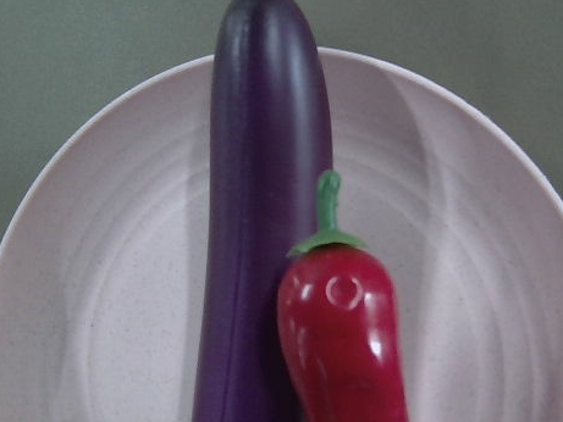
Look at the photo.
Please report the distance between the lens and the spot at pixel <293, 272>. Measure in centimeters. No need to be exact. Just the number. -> 14
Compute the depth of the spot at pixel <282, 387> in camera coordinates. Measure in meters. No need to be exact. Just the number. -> 0.16
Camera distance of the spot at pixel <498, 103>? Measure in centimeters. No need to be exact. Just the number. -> 20
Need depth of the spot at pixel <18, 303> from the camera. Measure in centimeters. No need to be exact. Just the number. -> 23
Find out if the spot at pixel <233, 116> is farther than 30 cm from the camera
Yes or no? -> no
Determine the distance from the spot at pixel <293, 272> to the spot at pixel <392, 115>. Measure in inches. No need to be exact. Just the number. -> 3
